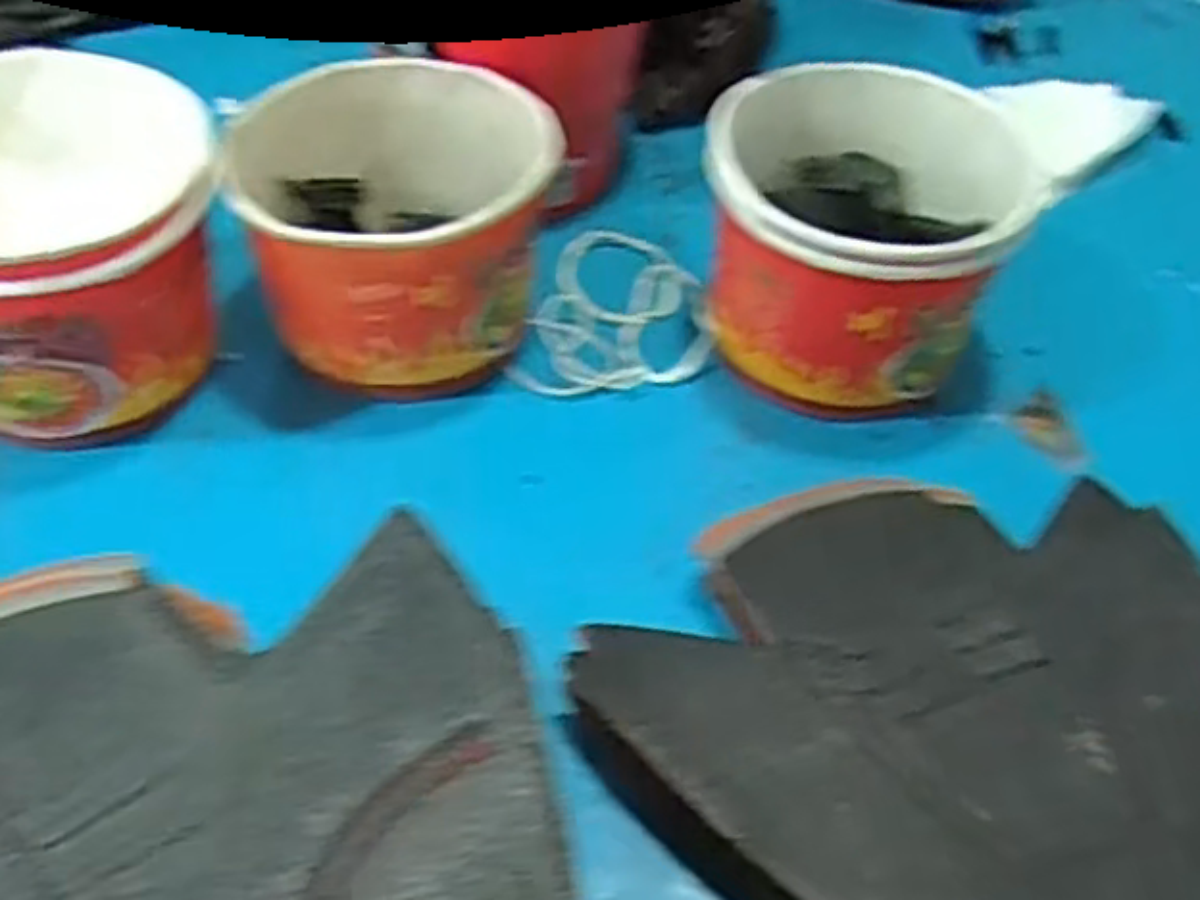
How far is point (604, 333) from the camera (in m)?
0.479
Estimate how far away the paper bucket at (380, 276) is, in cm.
45.7
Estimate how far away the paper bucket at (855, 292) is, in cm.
45.2
